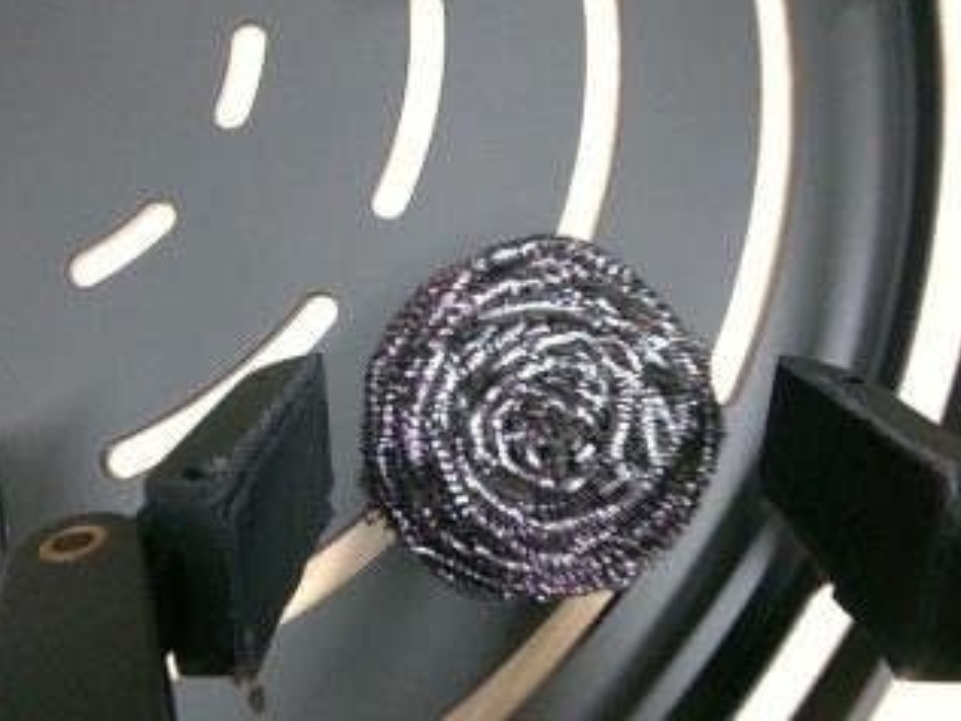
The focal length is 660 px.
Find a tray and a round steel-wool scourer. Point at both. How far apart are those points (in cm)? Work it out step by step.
Tray: pixel (120, 129), depth ≈ 14.6 cm
Round steel-wool scourer: pixel (542, 415), depth ≈ 9.8 cm
Gap in the image plane ≈ 10.8 cm
Depth gap = 14.6 - 9.8 = 4.8 cm
Total distance = sqrt(gap in the image plane^2 + depth gap^2) = sqrt(10.8^2 + 4.8^2) = 11.8 cm
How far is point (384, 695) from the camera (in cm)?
13.0
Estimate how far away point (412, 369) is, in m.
0.102
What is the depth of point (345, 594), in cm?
13.2
